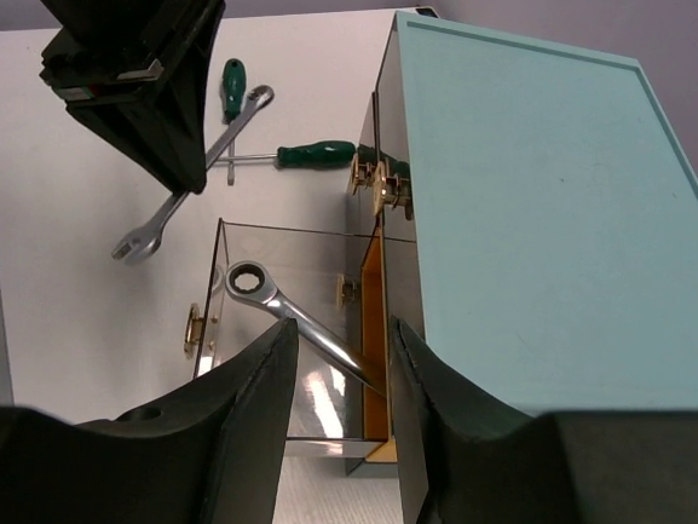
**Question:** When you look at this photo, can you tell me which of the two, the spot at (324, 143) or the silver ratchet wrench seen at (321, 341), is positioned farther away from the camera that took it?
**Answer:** the spot at (324, 143)

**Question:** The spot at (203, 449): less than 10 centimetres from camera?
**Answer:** yep

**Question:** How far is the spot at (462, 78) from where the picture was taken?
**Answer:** 36.7 centimetres

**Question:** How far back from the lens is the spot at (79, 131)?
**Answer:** 56.4 centimetres

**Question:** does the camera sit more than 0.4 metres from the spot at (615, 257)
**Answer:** nope

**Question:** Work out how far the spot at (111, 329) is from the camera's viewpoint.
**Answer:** 44.6 centimetres

